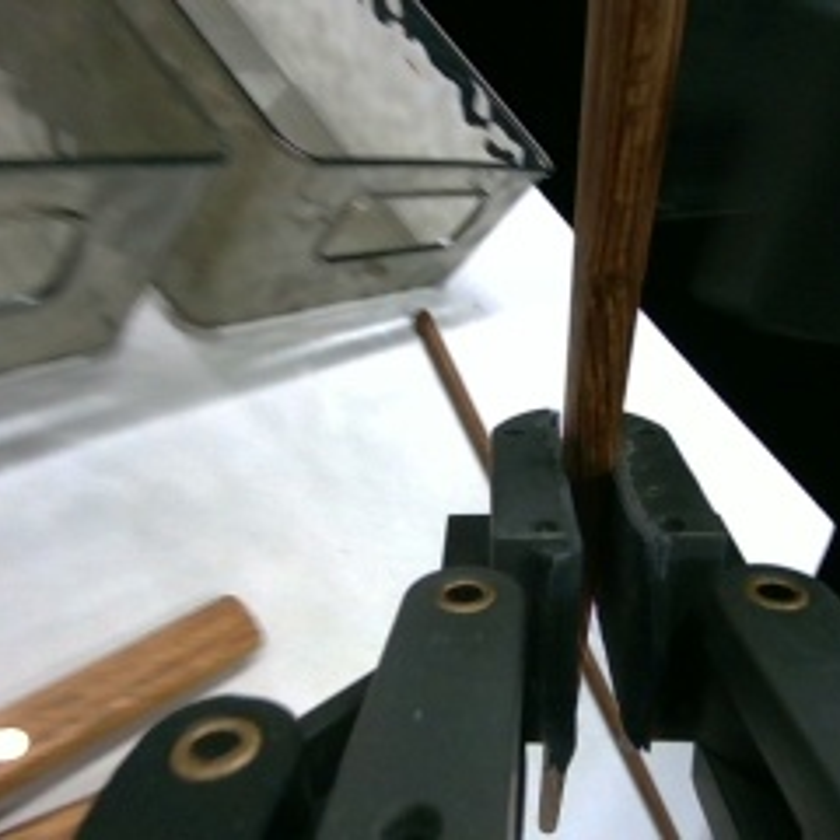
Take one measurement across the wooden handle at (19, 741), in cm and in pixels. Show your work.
Physical size ≈ 1.4 cm
Edge pixels: (4, 711), (37, 777)
Size in pixels = √((37 - 4)² + (777 - 711)²) = 74 px
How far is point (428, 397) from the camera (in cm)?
30.6
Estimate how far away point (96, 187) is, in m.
0.16
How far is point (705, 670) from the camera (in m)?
0.07
